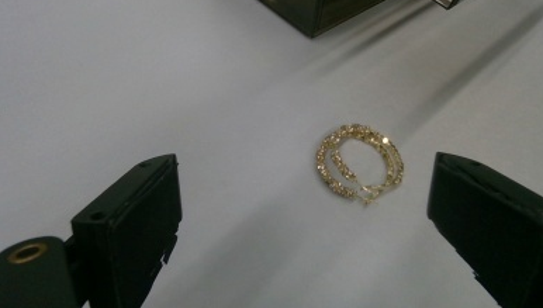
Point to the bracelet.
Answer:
[359,166]

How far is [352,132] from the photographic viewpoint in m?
0.18

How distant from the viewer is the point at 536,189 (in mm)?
170

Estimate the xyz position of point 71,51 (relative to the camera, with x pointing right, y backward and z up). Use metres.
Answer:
(-0.138, -0.209, 0.071)

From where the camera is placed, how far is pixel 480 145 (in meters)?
0.18

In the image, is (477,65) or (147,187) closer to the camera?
(147,187)

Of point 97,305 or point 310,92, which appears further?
point 310,92

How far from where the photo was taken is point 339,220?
0.15 m

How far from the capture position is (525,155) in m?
0.18

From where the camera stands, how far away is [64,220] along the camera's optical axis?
0.15 m

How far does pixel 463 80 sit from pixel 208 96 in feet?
0.59

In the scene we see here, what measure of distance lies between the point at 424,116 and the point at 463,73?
0.06m

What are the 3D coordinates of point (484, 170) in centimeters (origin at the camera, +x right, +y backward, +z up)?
(5.6, -7.9, -0.4)

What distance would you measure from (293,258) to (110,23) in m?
0.21

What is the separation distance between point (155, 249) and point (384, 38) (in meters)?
0.23

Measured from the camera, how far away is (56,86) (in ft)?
0.63

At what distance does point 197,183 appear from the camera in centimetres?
16.2

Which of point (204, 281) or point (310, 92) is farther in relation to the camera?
point (310, 92)
